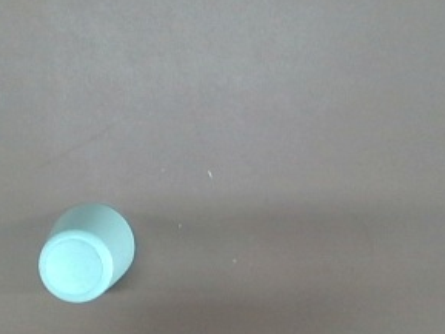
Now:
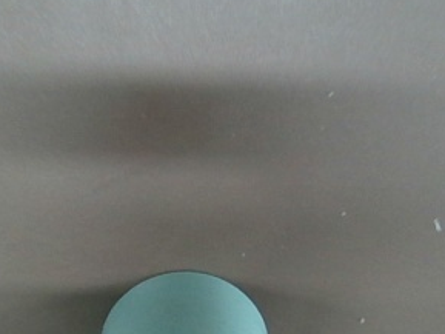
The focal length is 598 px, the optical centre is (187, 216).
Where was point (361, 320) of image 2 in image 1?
[181, 229]
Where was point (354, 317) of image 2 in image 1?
[178, 228]
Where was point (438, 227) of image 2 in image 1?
[213, 179]
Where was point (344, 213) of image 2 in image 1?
[166, 174]
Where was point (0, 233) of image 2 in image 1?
[3, 189]
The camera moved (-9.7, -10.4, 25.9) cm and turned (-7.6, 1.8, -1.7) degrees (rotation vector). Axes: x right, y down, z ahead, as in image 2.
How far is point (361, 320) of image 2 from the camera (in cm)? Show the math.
Same point in image 1: (181, 229)
Lens distortion: small
Corrected for the turn = (181, 229) rotated by (7.6, -1.8, 1.7) degrees = (163, 149)
Shift in x = 163 - 361 = -198 px
Pixels from centre = 163 - 187 = -24 px
Depth = (focal length * move right - pixels from centre * move ahead) / shift = (598 * (-9.7) - (-24) * 25.9) / (-198) = (-5800.6 - (-621.6)) / (-198) = -5179 / (-198) = 26.2 cm
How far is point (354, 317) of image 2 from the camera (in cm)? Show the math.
Same point in image 1: (178, 228)
Lens distortion: small
Corrected for the turn = (178, 228) rotated by (7.6, -1.8, 1.7) degrees = (160, 148)
Shift in x = 160 - 354 = -194 px
Pixels from centre = 160 - 187 = -27 px
Depth = (focal length * move right - pixels from centre * move ahead) / shift = (598 * (-9.7) - (-27) * 25.9) / (-194) = (-5800.6 - (-699.3)) / (-194) = -5101.3 / (-194) = 26.3 cm
